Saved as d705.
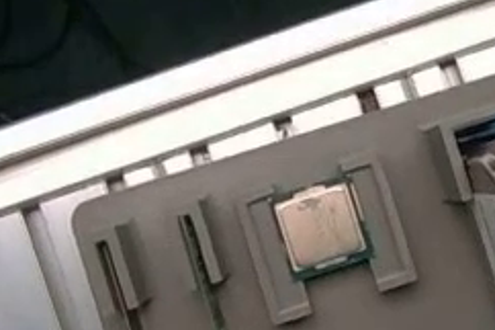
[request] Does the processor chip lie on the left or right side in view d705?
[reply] Right.
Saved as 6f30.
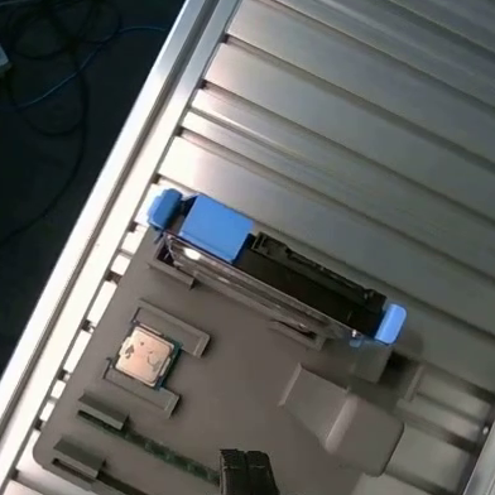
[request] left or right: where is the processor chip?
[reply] Left.
